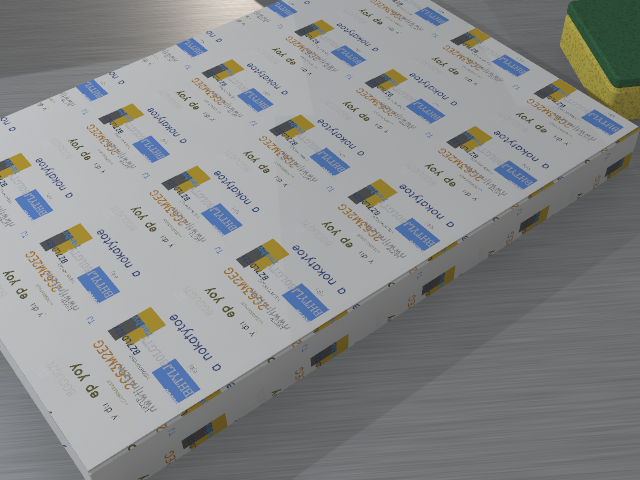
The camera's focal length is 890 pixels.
(1) Depth-wise, which is further back, the surface at <533, 28> or the surface at <423, 461>?
Solution: the surface at <533, 28>
(2) Would you say the surface at <356, 34> is behind the surface at <610, 282>, depth-wise, from the camera's view?
Solution: yes
(3) Determine the distance from the surface at <423, 461> to the surface at <610, 282>.
Solution: ~10.6 cm
(4) Estimate how far from the lens the surface at <286, 124> is.
Solution: ~36.5 cm
(5) Can you estimate how far the surface at <391, 8> is from the surface at <140, 434>?
Solution: ~24.9 cm
(6) If I'm looking through this camera, how far away is the surface at <140, 434>?
Solution: ~26.5 cm
(7) What distance is the surface at <391, 8> from the camera at?
Solution: ~42.5 cm
